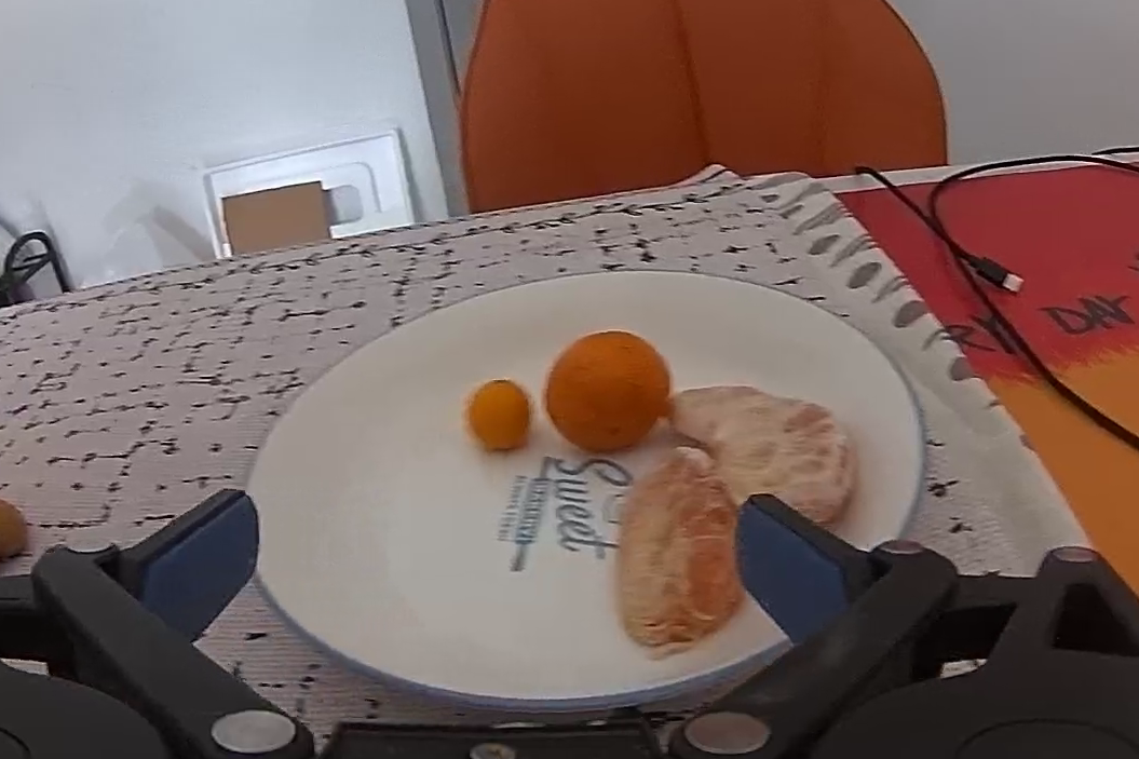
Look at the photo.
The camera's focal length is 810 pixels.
1. Is the small orange fruit at (500, 416) too wide for a 6 centimetres grip?
A) No
B) Yes
A
2. Choose up or down. In the frame, which way is the small orange fruit at (500, 416) from the white plate at (384, 545)?
A) down
B) up
B
